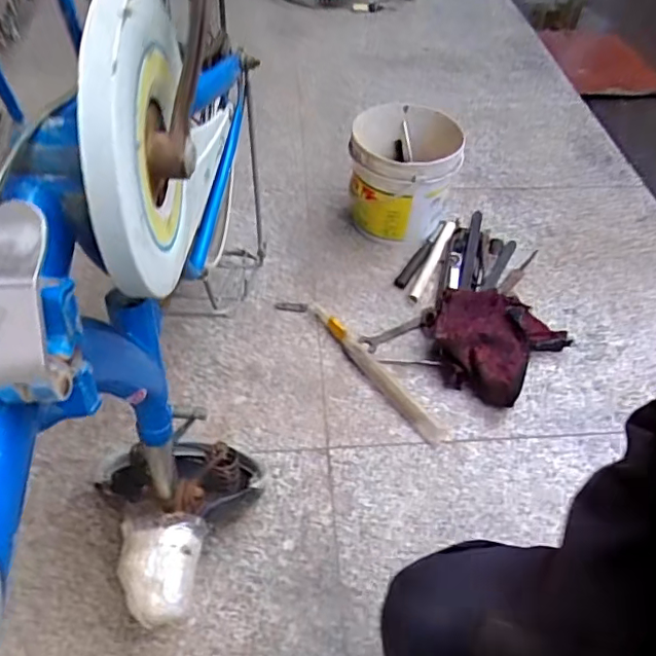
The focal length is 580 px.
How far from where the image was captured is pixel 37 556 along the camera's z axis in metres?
0.70

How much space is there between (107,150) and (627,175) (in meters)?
1.20

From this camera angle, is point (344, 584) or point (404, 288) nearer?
point (344, 584)

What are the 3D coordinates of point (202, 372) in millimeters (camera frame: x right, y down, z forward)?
(-197, 70, 901)

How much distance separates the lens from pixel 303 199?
1163mm

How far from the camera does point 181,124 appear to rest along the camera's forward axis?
0.35m

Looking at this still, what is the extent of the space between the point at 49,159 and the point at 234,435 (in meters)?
0.55

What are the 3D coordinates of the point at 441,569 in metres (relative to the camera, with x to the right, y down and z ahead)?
(0.078, 0.166, 0.392)

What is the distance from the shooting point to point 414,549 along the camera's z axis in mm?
724

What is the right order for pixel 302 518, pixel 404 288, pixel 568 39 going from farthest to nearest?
pixel 568 39
pixel 404 288
pixel 302 518

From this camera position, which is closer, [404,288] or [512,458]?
[512,458]

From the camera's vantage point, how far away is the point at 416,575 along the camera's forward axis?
0.40 metres

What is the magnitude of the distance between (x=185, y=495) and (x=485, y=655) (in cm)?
43.4

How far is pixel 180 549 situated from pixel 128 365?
0.832 feet

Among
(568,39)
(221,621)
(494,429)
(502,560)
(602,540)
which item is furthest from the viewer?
(568,39)

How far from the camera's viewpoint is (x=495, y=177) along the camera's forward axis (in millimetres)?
1204

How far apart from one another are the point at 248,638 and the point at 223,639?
2.8 cm

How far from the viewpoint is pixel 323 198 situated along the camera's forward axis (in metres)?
1.18

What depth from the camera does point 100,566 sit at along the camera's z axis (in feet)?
2.30

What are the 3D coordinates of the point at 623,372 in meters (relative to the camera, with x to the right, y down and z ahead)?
(0.469, 0.071, 0.904)

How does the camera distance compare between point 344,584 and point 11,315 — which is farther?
point 344,584

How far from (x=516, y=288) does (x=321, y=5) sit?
1.00m

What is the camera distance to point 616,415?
84.8cm
